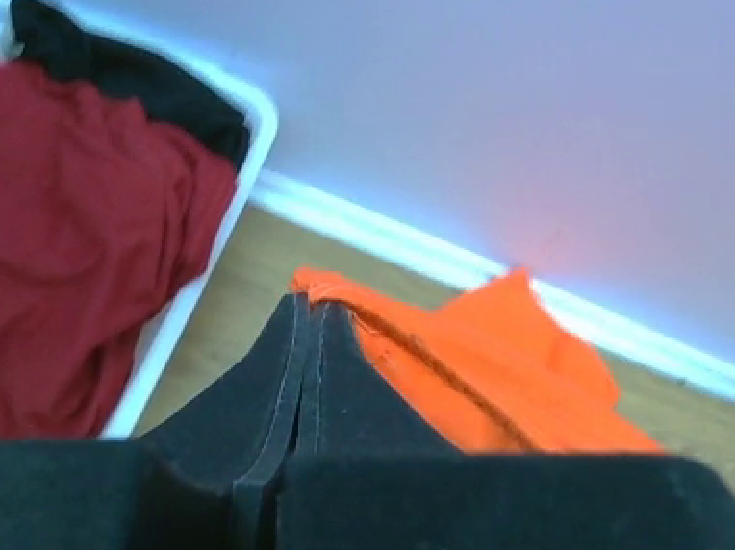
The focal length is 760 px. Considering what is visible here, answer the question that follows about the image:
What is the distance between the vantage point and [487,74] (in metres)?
0.516

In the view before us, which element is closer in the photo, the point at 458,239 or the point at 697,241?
the point at 697,241

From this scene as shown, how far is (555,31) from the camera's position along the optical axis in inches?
18.45

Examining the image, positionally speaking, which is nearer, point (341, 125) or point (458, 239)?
point (341, 125)

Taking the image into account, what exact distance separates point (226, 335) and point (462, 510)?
594 mm

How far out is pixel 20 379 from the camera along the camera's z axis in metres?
0.468

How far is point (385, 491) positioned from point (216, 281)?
2.009ft

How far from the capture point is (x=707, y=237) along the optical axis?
589 mm

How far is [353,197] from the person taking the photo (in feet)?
2.267

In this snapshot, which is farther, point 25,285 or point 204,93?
point 204,93

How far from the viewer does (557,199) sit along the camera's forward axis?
60.7 centimetres

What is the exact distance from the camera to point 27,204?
483mm

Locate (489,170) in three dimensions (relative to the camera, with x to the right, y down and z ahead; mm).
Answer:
(97, -85, 602)

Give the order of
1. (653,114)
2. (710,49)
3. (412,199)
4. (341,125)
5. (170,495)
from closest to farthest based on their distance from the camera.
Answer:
1. (170,495)
2. (710,49)
3. (653,114)
4. (341,125)
5. (412,199)

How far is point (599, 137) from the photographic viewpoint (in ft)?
1.754

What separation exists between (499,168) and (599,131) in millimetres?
90

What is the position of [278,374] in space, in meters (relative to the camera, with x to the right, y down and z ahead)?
(-0.012, 0.013, 0.102)

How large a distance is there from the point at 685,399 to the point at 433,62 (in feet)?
1.298

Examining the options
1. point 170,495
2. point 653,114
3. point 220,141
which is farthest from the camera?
point 220,141

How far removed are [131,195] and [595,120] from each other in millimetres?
320

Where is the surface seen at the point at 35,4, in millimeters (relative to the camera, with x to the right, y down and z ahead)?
(-250, -203, 543)

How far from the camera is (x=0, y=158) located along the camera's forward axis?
500 mm

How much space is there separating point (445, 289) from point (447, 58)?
9.28 inches
